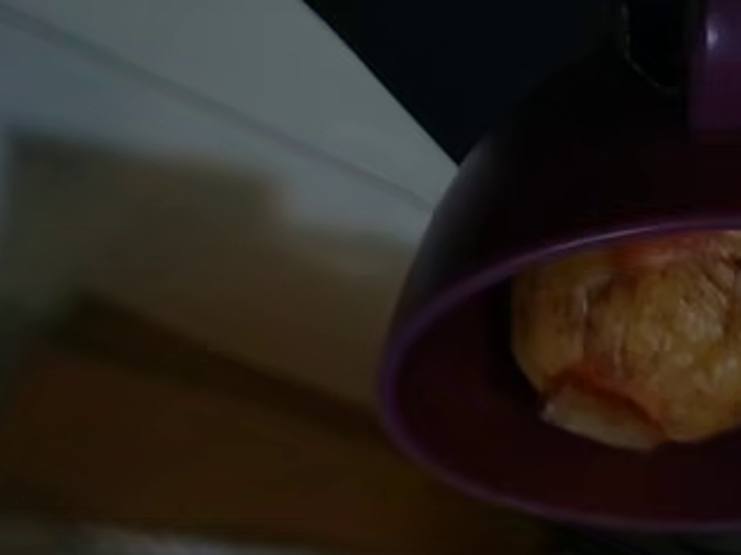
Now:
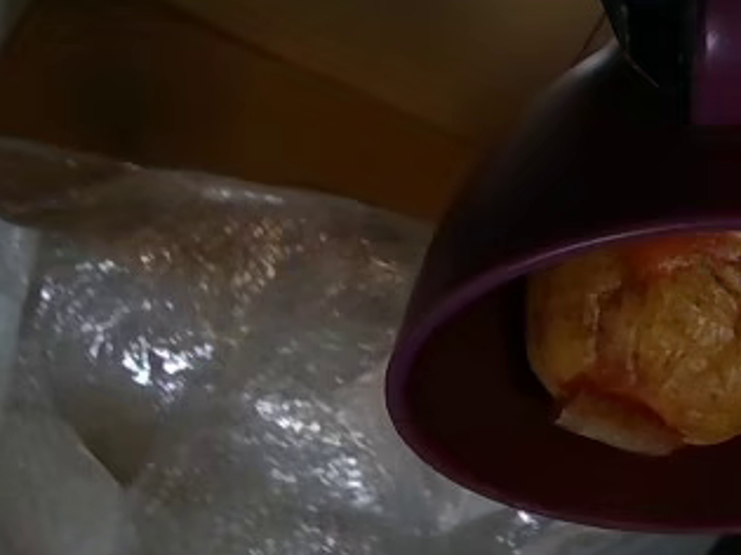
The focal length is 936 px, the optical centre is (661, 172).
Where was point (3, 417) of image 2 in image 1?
out of view
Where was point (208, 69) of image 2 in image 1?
[183, 398]
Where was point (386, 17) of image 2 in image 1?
[347, 324]
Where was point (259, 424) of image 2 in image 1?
out of view
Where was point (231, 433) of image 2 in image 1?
out of view
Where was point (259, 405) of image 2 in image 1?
out of view
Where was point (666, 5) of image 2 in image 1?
on the gripper
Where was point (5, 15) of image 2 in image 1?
out of view
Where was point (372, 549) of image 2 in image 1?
out of view
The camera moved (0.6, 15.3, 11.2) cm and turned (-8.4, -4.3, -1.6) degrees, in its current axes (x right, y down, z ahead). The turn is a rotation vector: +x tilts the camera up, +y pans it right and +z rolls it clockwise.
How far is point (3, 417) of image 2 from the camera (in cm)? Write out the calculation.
Match in image 1: out of view, so can't triangulate
Depth ≈ 57.9 cm
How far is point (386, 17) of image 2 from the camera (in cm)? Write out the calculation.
Match in image 1: (347, 324)
Lens distortion: small
Corrected for the turn = (347, 324) rotated by (8.4, 4.3, 1.6) degrees = (425, 176)
Parallax in y = 176 − 17 = 159 px
Pixels from centre = 176 − 172 = 4 px
Depth = (focal length × move down − pixels from centre × move ahead) / parallax = (936 × 15.3 − 4 × 11.2) / 159 = (14320.8 − 44.8) / 159 = 14276 / 159 = 89.8 cm
